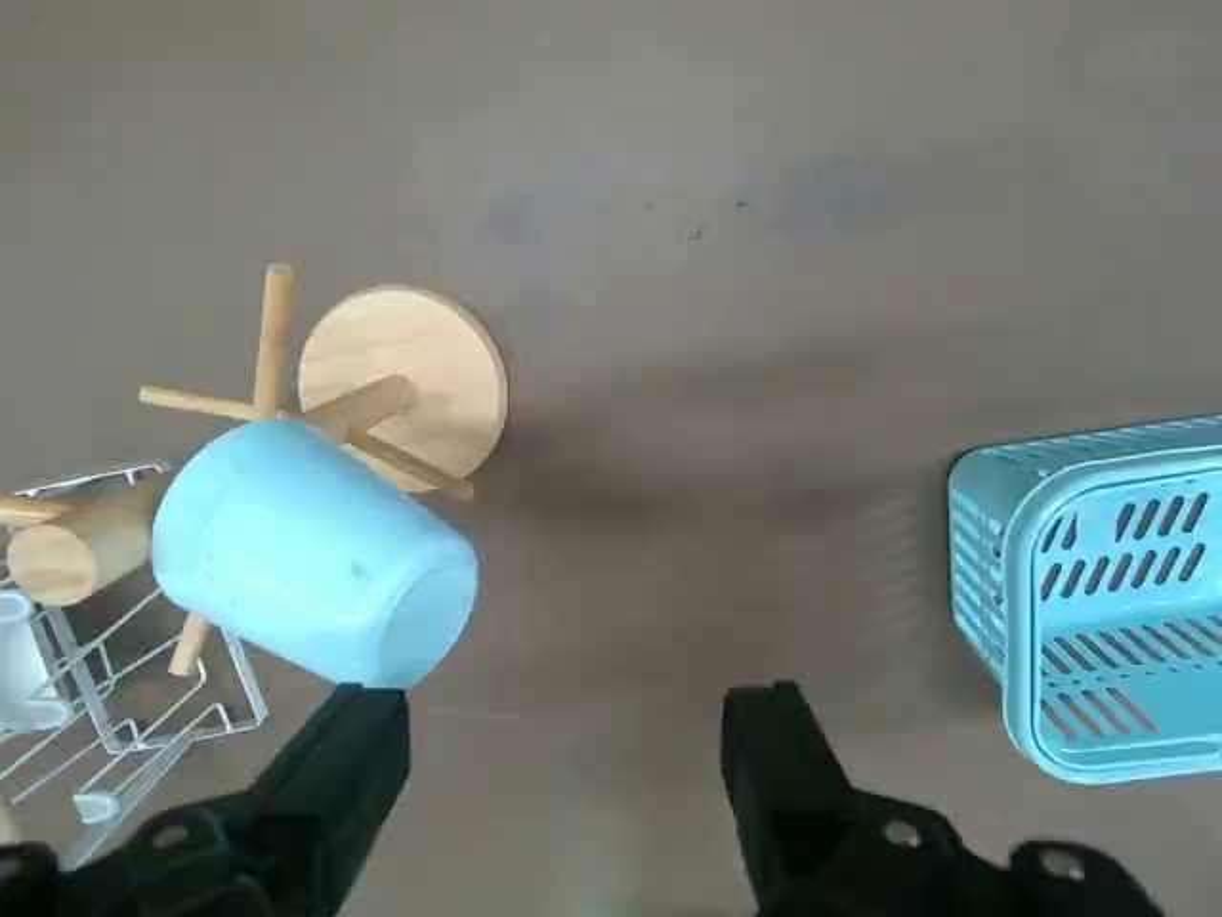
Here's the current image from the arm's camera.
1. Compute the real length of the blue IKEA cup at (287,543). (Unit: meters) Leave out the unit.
0.10
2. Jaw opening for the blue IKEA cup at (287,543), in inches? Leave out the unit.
3
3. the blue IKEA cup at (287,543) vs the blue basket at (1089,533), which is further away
blue basket
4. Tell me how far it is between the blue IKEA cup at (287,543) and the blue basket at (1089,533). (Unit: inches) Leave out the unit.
23
